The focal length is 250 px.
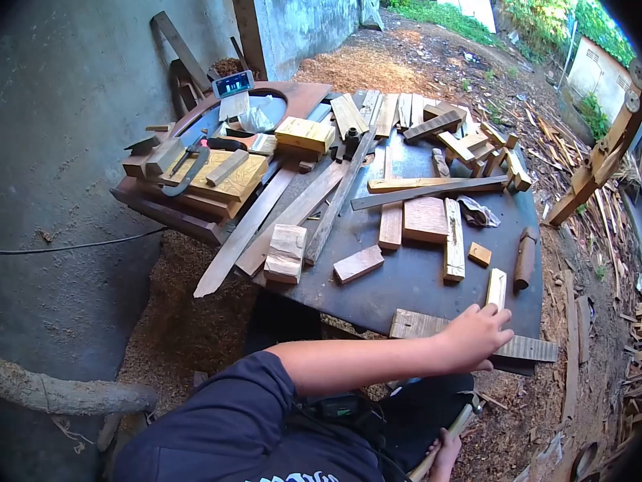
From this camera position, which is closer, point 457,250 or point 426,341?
point 426,341

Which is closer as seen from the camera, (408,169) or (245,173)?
(245,173)

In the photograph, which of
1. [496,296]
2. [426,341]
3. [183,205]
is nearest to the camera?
[426,341]

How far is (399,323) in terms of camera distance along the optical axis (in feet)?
1.21

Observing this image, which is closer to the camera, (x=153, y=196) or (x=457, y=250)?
(x=457, y=250)

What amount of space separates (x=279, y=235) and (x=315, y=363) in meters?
0.23

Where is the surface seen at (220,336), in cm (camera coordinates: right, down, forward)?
(-45.9, 44.2, 101.3)

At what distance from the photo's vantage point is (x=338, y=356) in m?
0.28

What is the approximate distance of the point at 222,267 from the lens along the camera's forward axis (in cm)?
45.5

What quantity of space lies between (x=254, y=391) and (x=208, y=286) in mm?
269

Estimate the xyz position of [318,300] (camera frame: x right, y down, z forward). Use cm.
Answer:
(-0.4, 10.2, 41.5)

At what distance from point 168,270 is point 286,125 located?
938 mm

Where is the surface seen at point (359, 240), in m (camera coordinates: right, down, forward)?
(0.075, -0.001, 0.477)

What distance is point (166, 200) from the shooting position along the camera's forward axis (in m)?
0.49

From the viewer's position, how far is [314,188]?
0.53 meters

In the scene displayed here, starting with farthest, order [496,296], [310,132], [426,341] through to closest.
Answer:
[310,132] > [496,296] > [426,341]

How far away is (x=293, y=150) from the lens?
1.938 ft

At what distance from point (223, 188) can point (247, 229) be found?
0.11 metres

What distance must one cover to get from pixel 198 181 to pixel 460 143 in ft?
1.90

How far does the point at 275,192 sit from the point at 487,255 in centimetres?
48.8

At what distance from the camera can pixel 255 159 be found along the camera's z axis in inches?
18.75

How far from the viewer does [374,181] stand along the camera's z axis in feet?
1.58

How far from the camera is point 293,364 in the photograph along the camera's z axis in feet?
0.91
